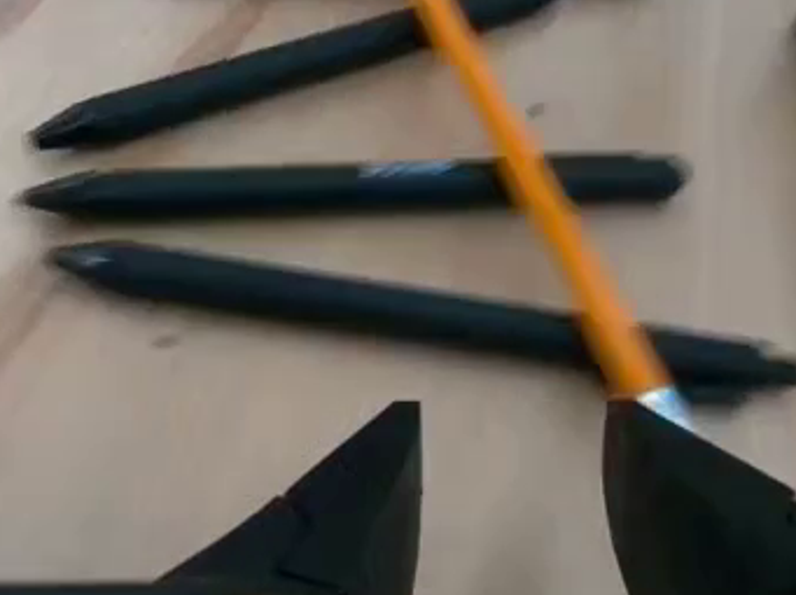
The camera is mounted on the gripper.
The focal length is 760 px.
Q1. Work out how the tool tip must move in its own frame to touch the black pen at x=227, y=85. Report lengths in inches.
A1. Left by 2.2 inches, up by 1.7 inches, forward by 3.0 inches

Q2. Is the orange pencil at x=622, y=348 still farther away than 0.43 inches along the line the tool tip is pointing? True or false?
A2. True

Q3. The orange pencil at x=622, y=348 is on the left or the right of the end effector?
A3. Right

